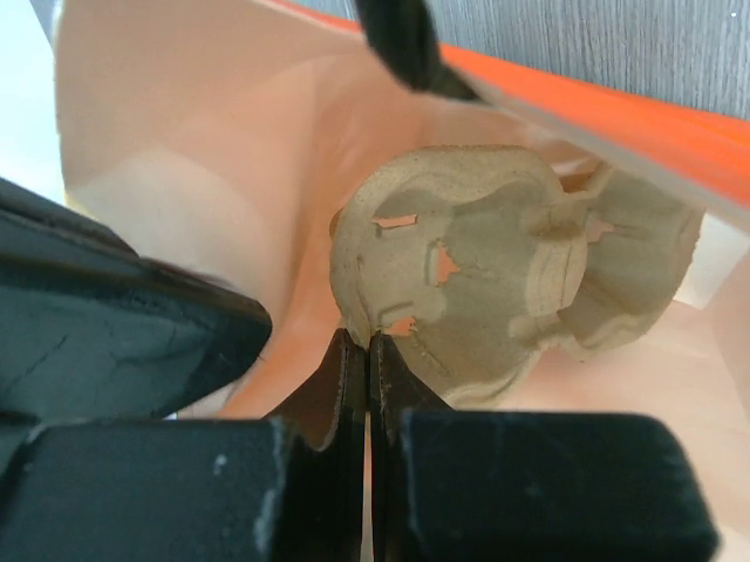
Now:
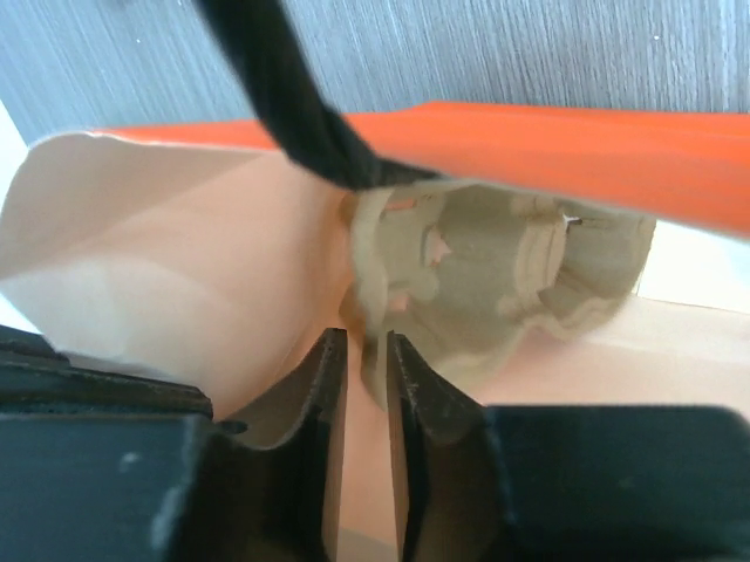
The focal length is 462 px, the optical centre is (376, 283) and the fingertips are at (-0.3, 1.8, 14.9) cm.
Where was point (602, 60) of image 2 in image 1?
[672, 35]
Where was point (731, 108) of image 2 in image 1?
out of view
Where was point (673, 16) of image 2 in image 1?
out of view
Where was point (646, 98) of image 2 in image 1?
[712, 80]
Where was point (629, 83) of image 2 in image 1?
[697, 62]
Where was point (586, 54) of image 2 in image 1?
[655, 28]
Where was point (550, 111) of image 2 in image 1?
[603, 89]
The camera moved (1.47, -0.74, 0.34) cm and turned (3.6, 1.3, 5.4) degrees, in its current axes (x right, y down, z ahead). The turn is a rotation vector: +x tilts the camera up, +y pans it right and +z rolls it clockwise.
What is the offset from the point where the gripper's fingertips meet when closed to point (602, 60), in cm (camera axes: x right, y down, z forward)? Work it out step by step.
Match in image 1: (672, 35)
Lens distortion: small
Without the rotation = (672, 35) rotated by (-3.6, -1.3, -5.4) degrees = (626, 49)
Disparity in x = 626 - 602 = 24 px
Pixels from centre = 626 - 376 = 250 px
Depth = (focal length * move right - pixels from centre * move ahead) / disparity = (462 * 1.47 - 250 * 0.34) / 24 = (679.14 - 85) / 24 = 594.14 / 24 = 24.8 cm
Right of the camera ~ 12.4 cm
Down from the camera ~ -12.2 cm
Offset = (right, down, depth) - fingertips = (12.4, -12.2, 24.8) - (-0.3, 1.8, 14.9) = (12.7, -14.0, 9.9) cm
Would closing now pinch that exact spot? no
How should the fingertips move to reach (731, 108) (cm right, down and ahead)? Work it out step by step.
Match in image 1: out of view, so can't triangulate
Depth ~ 23.5 cm
Right of the camera ~ 18.4 cm
Down from the camera ~ -9.1 cm
Offset = (right, down, depth) - fingertips = (18.4, -9.1, 23.5) - (-0.3, 1.8, 14.9) = (18.7, -10.9, 8.6) cm
Would closing now pinch that exact spot? no
